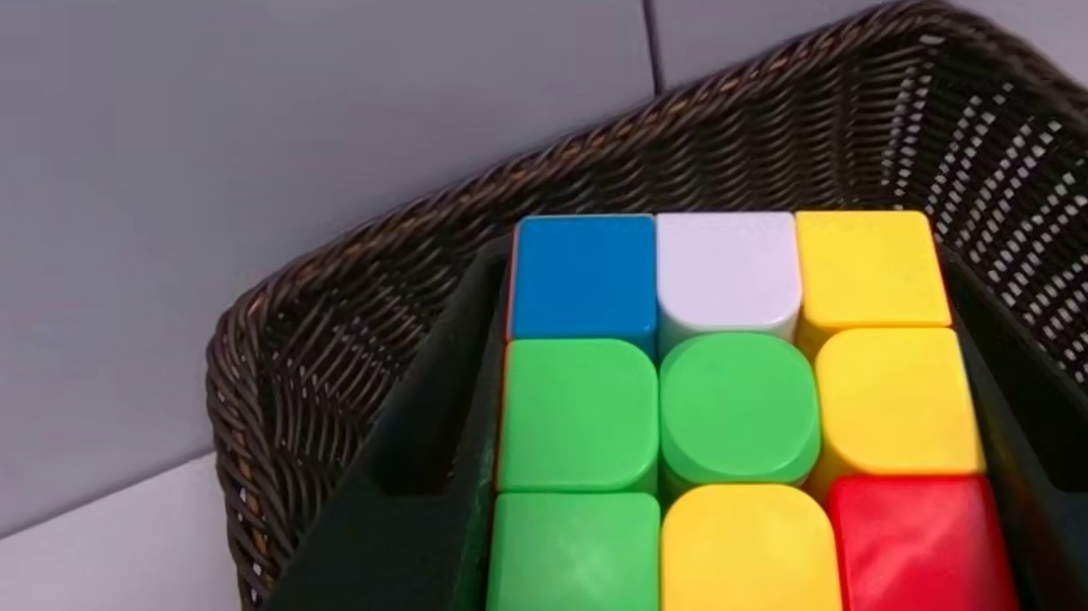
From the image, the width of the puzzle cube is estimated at 1.7 cm.
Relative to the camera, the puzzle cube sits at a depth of 8.3 cm.
